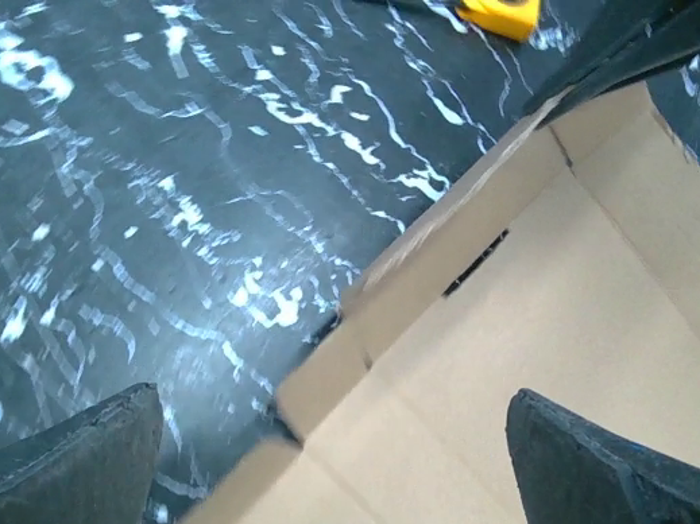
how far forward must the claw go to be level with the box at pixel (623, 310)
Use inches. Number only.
8
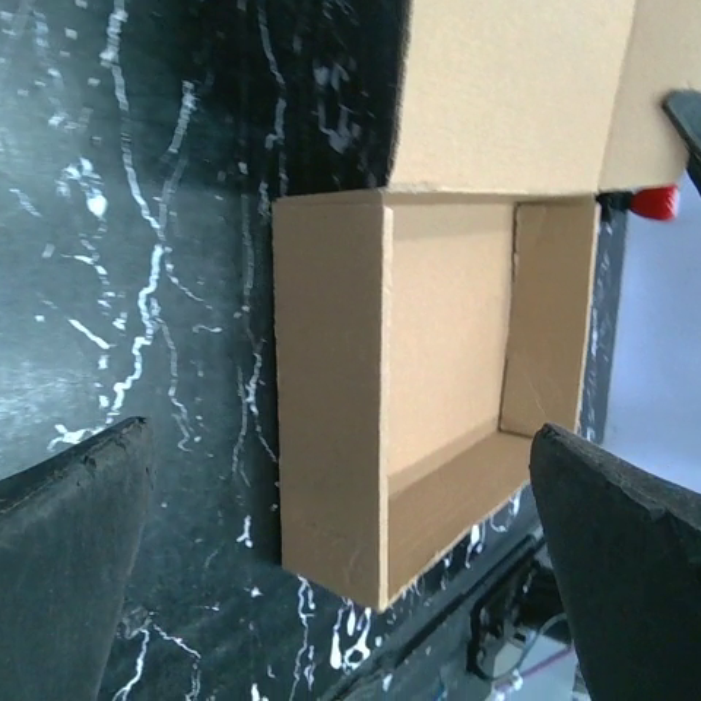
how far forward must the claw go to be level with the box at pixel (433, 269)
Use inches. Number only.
8
